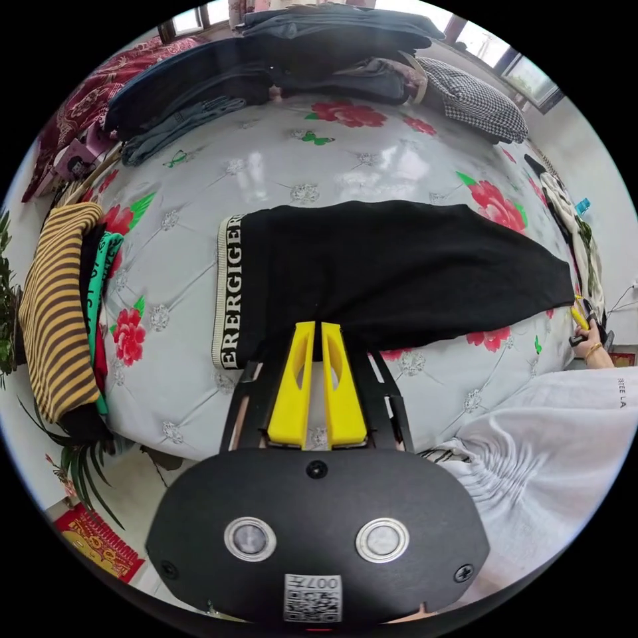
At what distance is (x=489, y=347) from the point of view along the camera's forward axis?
0.601 feet

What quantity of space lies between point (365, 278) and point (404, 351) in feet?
0.27

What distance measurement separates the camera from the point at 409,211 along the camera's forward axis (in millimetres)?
173

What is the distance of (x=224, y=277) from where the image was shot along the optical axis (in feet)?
0.51

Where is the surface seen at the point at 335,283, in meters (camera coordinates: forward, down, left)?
(0.174, -0.038, -0.012)

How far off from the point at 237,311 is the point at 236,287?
0.02m

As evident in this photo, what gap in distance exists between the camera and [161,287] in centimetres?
16.7

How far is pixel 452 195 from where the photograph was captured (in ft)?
0.65

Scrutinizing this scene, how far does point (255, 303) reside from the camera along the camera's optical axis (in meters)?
0.16

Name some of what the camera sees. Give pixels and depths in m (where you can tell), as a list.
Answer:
- striped yellow-and-brown garment (56,312)
- bed cover (279,166): 0.186 m
- black long pants (399,272): 0.176 m

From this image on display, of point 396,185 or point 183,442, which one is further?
point 396,185

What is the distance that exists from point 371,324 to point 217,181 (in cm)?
26.2

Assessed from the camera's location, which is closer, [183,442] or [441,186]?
[183,442]

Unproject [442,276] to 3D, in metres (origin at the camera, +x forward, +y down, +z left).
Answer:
(0.184, -0.055, -0.137)

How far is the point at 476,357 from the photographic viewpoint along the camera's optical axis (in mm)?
181

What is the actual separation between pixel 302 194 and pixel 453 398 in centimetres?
29.2

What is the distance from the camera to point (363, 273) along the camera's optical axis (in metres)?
0.17
